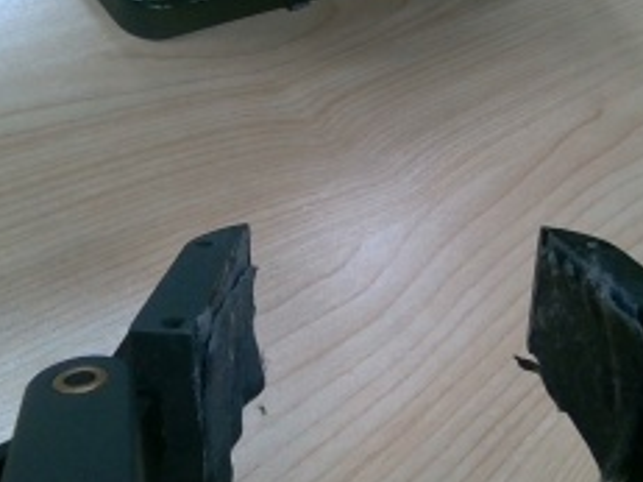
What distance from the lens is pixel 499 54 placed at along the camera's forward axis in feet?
0.886

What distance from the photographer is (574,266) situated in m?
0.091

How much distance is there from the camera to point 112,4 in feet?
0.658

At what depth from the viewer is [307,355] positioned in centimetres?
16.3

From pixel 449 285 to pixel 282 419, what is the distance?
7.2 cm

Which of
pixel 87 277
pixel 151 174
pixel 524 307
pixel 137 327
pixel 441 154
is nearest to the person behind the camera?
pixel 137 327

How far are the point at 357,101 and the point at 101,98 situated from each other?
3.49 inches

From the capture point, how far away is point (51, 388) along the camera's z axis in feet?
0.225

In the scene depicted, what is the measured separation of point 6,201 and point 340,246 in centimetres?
9.3

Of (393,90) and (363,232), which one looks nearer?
(363,232)

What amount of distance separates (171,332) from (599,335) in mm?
58

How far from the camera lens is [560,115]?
0.262m

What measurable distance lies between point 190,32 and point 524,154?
0.442 ft

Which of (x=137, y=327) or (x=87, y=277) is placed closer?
(x=137, y=327)

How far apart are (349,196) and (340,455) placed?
0.273 feet

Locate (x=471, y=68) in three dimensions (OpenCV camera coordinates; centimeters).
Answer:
(6.4, -7.3, 25.7)

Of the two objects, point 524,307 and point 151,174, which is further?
point 524,307

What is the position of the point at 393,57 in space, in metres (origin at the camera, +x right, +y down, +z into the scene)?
(0.029, -0.074, 0.244)

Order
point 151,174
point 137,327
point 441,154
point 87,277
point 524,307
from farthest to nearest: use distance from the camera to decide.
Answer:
point 441,154
point 524,307
point 151,174
point 87,277
point 137,327

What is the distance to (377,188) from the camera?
0.204 meters

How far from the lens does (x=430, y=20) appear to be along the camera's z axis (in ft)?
0.871

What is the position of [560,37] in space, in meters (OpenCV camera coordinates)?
(0.117, -0.099, 0.296)

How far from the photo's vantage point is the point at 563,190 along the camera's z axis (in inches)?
9.29
